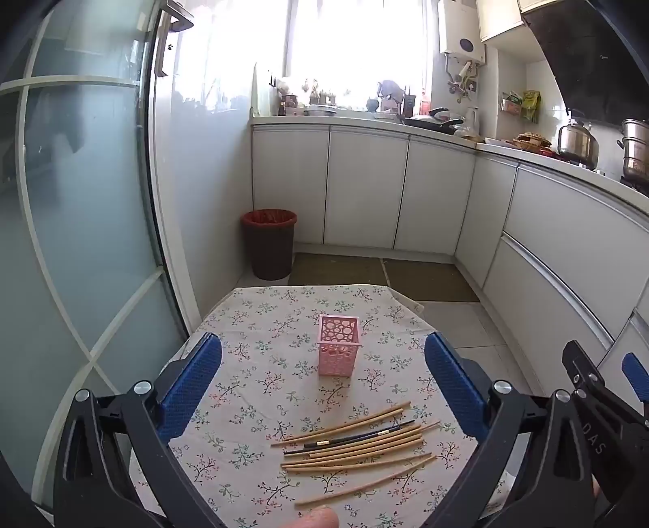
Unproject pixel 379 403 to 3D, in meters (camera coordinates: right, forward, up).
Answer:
(0.102, 0.406, -0.255)

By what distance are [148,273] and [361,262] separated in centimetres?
115.8

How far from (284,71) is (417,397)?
2.05 metres

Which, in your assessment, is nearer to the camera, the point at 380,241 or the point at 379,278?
the point at 379,278

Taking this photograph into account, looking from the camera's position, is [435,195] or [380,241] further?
[380,241]

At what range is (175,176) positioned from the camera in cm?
58.5

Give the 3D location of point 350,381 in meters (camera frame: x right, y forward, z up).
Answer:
(0.050, 0.452, -0.225)

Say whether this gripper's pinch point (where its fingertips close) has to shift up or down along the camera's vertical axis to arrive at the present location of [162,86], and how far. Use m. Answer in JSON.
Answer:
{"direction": "up", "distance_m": 0.366}

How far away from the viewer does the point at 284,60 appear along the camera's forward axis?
4.528 feet

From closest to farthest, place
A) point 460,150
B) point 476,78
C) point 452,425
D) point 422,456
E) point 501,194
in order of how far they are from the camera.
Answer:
point 422,456 → point 452,425 → point 501,194 → point 460,150 → point 476,78

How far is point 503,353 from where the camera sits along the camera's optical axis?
2.640 feet

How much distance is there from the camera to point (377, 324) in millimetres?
603

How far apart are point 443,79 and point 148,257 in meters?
2.00

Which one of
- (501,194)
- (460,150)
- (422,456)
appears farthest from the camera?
(460,150)

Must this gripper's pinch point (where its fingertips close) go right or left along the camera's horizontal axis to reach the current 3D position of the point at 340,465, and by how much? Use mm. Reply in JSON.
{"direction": "right", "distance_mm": 24}

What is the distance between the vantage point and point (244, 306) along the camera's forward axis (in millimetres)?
629

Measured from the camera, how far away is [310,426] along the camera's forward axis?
361mm

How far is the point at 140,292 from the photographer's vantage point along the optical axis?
0.36 m

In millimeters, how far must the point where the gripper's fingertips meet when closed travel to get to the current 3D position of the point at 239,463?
341

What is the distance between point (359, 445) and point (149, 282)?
47.2 centimetres

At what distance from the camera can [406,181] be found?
1203mm

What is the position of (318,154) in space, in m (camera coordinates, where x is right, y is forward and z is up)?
(-0.033, 1.163, 0.555)

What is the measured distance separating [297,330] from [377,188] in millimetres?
925

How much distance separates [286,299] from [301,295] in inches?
1.73

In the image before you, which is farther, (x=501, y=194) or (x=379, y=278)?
(x=379, y=278)

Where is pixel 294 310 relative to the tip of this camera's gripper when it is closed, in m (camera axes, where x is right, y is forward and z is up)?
(-0.077, 0.499, -0.080)

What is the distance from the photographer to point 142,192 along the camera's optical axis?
0.35 m
